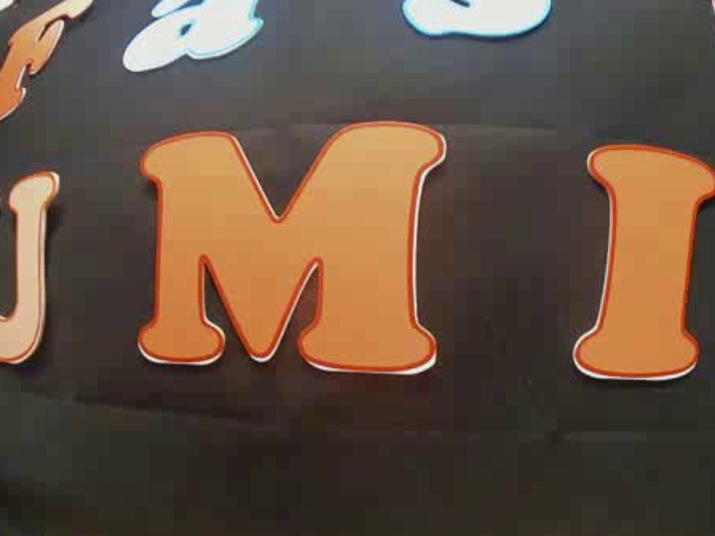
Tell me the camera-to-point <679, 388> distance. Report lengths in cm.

Roughly 51.0 centimetres

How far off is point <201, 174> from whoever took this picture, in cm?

Roughly 57.7 centimetres

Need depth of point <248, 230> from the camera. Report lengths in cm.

Roughly 56.9 centimetres

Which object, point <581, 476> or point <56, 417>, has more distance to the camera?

Point <56, 417>

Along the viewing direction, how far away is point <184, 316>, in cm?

Roughly 59.1 centimetres

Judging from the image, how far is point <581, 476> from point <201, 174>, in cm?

Roughly 61.2 centimetres

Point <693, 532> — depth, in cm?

Roughly 51.7 centimetres

